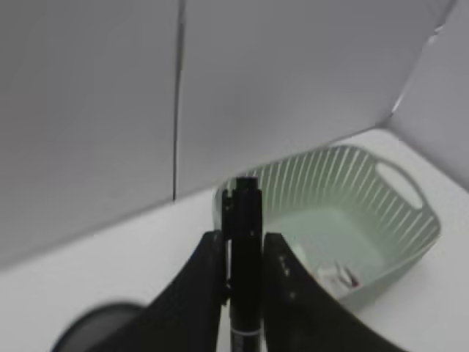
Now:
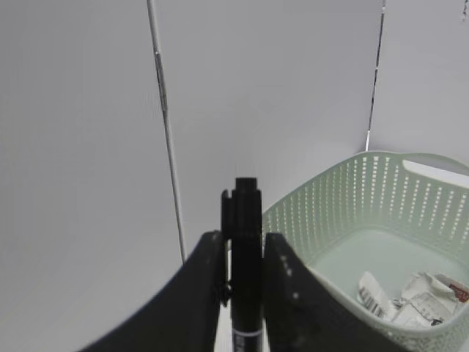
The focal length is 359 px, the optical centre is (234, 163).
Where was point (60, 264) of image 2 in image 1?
[78, 175]
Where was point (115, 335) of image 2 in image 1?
on the gripper
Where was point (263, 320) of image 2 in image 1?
moved
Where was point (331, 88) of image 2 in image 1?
[355, 68]
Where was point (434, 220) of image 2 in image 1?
[383, 217]
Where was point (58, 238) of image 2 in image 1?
[78, 158]
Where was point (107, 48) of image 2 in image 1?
[131, 30]
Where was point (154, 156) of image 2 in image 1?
[161, 112]
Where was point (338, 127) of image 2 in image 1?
[355, 103]
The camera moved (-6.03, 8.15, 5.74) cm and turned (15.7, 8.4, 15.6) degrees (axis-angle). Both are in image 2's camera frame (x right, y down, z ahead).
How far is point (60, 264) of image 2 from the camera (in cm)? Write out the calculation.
Match in image 1: (78, 175)
Lens distortion: small
Corrected for the turn = (78, 175) rotated by (-15.7, -8.4, -15.6) degrees = (23, 338)
Disparity in y = 338 - 264 = 74 px
Pixels from centre = 338 - 163 = 175 px
Depth = (focal length * move down - pixels from centre * move ahead) / disparity = (359 * 8.15 - 175 * 5.74) / 74 = (2925.85 - 1004.5) / 74 = 1921.35 / 74 = 26.0 cm
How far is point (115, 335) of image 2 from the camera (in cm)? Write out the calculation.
Match in image 1: it moves with the camera, so can't triangulate
Estimated depth ~ 6.5 cm
